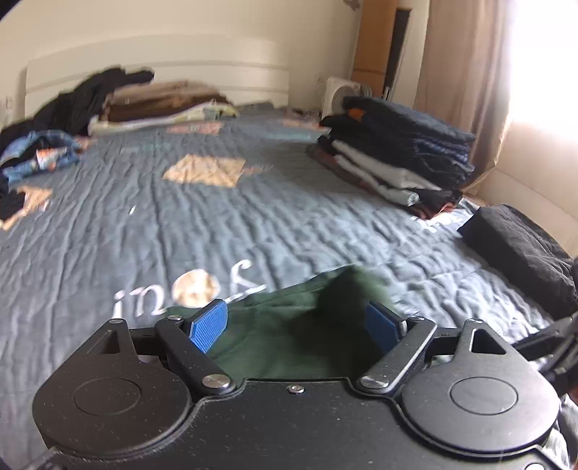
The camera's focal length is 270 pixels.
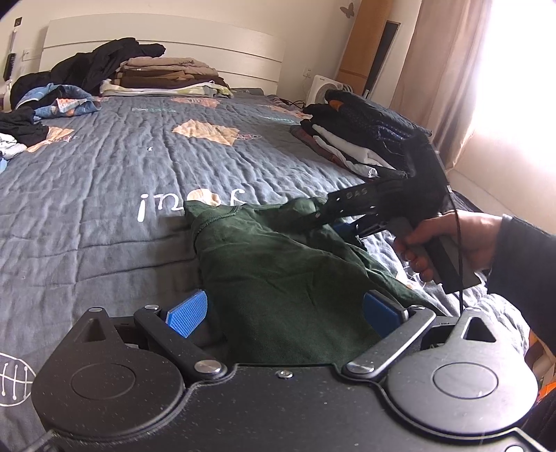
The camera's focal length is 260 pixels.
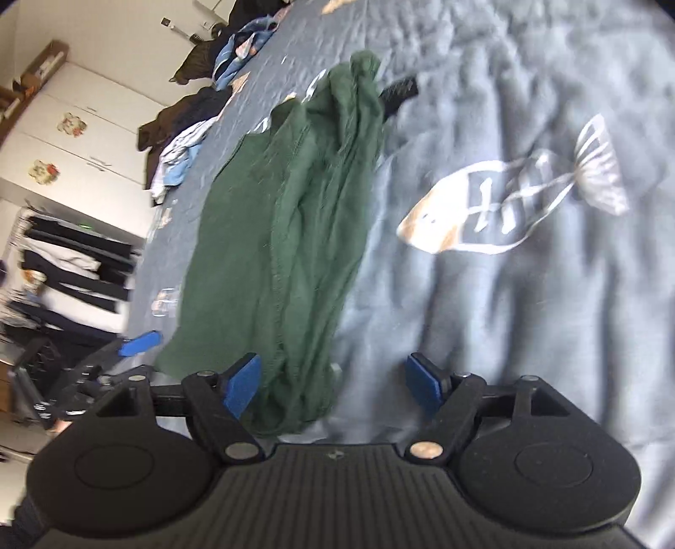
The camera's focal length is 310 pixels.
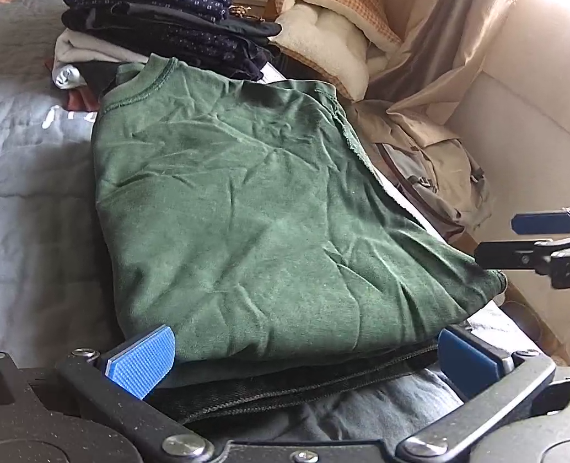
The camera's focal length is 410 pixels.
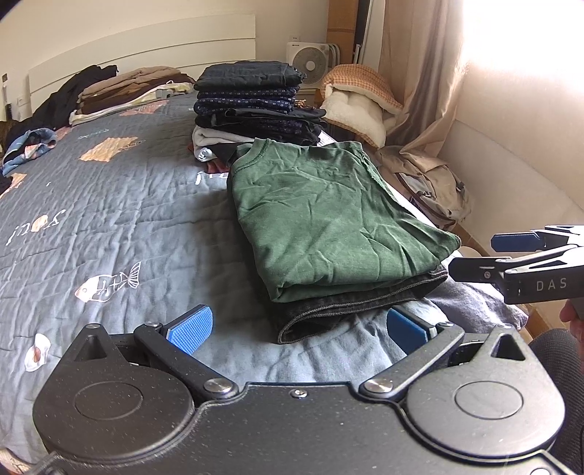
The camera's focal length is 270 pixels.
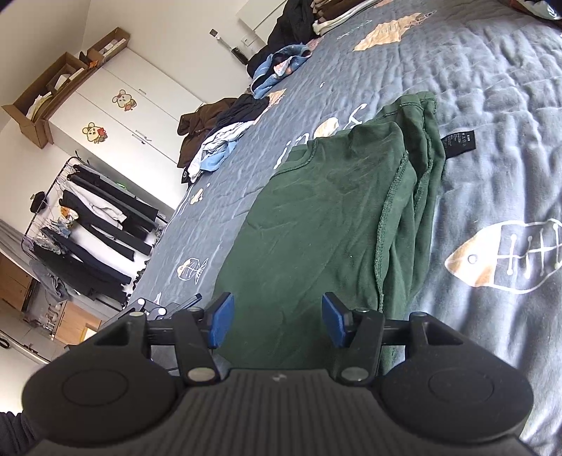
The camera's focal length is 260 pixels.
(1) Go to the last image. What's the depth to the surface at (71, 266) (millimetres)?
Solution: Its depth is about 1662mm.
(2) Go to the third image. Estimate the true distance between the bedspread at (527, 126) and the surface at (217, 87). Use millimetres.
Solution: Around 1168mm, point to point.
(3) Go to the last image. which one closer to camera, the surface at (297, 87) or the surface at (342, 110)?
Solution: Going with the surface at (342, 110).
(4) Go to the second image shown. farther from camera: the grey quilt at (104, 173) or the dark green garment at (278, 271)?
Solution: The more distant is the grey quilt.
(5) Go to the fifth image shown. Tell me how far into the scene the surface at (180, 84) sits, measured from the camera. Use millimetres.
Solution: About 1285mm from the camera.
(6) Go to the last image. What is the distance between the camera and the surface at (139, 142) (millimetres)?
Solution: The camera is 1986mm from the surface at (139, 142).
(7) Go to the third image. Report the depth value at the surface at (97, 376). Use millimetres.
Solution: Around 270mm.
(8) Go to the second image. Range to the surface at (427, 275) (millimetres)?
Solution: I'd estimate 254mm.
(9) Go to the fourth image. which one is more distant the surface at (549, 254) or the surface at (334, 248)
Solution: The farther one is the surface at (334, 248).
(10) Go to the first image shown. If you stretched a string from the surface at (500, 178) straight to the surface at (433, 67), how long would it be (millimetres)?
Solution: It's about 794mm.
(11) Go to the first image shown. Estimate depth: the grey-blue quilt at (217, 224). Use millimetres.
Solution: Somewhere near 437mm.
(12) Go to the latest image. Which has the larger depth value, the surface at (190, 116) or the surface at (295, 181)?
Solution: the surface at (190, 116)
